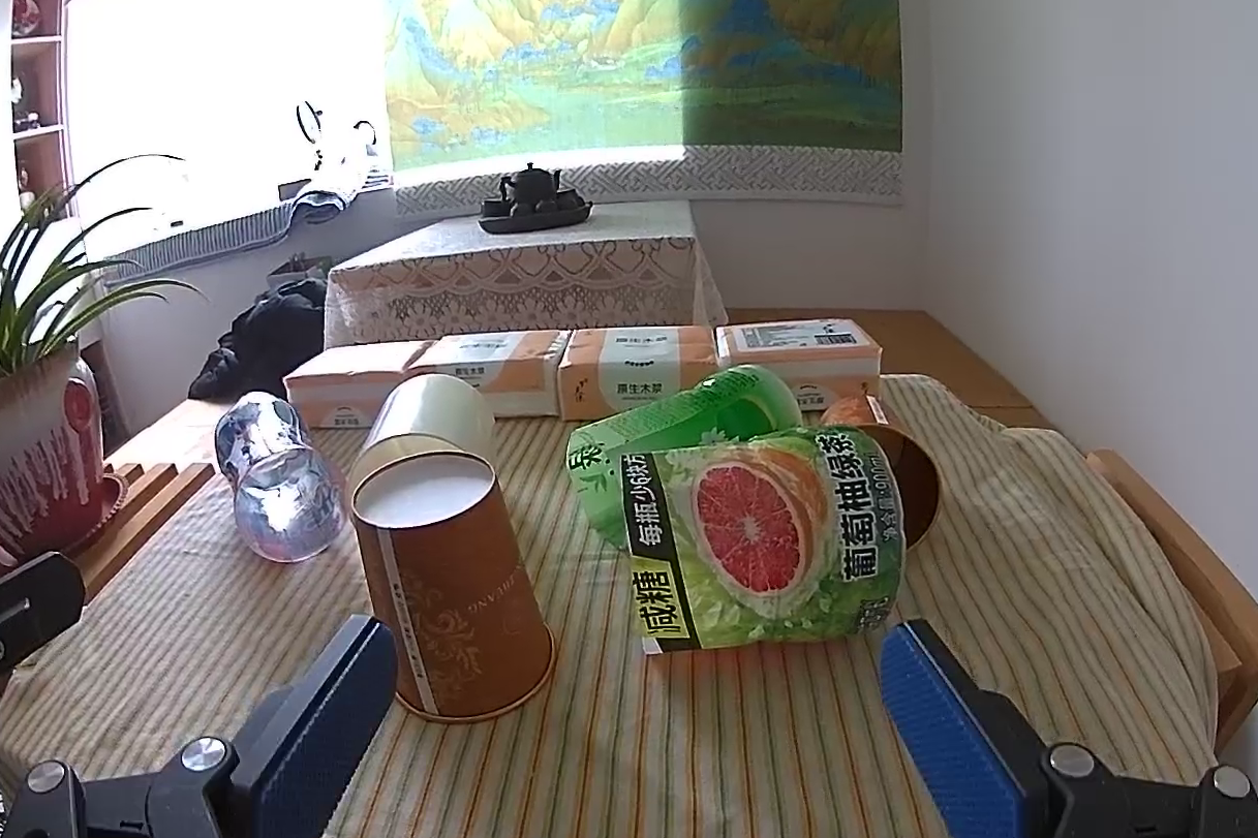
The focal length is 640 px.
**Question:** Moving at the same steady speed straight from the camera, which could the gripper reach first, the grapefruit-label bottle at (761,547) or the green bottle at (714,407)?
**Answer:** the grapefruit-label bottle

**Question:** If the photo is rotated 90 degrees clockwise, which ends up farther left: the grapefruit-label bottle at (761,547) or the green bottle at (714,407)?
**Answer:** the grapefruit-label bottle

